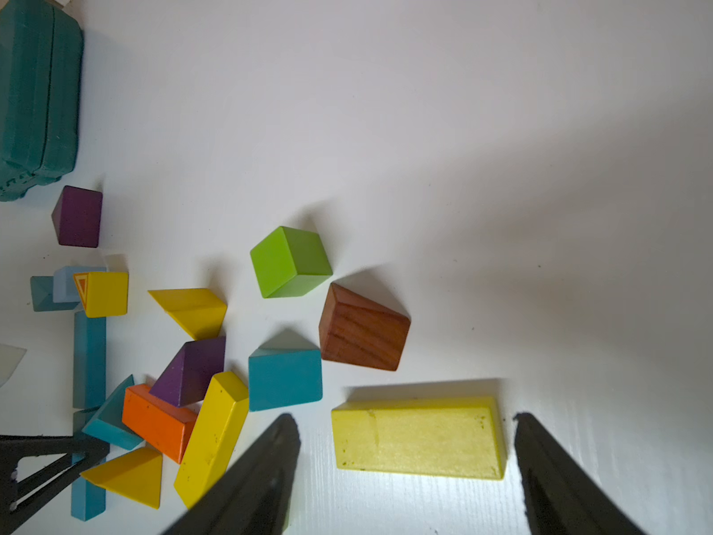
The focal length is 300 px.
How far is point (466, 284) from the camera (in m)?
0.154
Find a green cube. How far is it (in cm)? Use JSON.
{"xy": [288, 259], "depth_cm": 16.5}
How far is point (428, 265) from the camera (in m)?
0.163
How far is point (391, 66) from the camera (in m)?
0.181
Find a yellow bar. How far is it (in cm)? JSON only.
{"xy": [428, 437], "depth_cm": 14.3}
